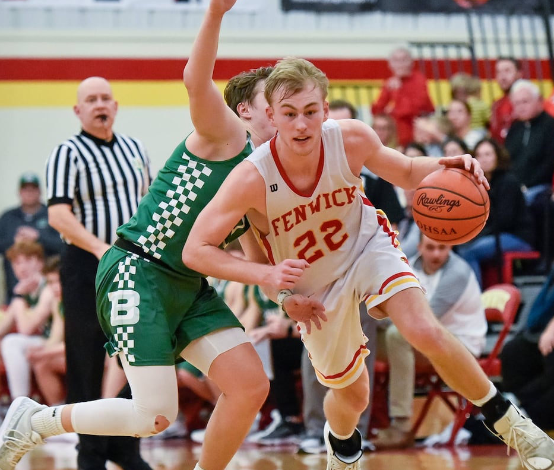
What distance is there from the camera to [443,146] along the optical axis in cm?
1833

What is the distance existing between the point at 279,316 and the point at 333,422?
22.9 feet

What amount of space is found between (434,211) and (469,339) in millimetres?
6271

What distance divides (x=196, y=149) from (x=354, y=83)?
18611 mm

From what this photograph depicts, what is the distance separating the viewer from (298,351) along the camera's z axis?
15.2m

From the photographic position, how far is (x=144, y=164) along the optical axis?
1075cm

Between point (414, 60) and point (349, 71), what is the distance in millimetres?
889

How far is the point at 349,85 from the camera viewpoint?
84.7 feet

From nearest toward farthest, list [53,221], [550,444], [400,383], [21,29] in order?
[550,444], [53,221], [400,383], [21,29]

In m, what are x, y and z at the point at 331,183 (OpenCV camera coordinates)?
(0.20, -0.19, 7.21)

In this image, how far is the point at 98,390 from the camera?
10670 mm

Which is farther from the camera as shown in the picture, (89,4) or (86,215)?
(89,4)

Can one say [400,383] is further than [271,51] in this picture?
No

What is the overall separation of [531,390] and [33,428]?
6764 millimetres

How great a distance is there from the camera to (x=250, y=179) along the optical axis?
6.93 meters

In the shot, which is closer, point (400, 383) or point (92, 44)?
point (400, 383)

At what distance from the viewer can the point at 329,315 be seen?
24.3 feet

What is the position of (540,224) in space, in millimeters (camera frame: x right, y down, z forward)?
(2387, -99, 17725)

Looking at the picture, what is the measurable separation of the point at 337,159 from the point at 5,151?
18.1m

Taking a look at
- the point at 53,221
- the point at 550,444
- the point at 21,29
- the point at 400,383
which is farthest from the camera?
the point at 21,29

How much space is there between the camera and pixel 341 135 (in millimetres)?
7294

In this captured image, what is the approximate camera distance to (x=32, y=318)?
1808 cm

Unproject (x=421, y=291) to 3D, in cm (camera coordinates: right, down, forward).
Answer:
(54, 21, 731)
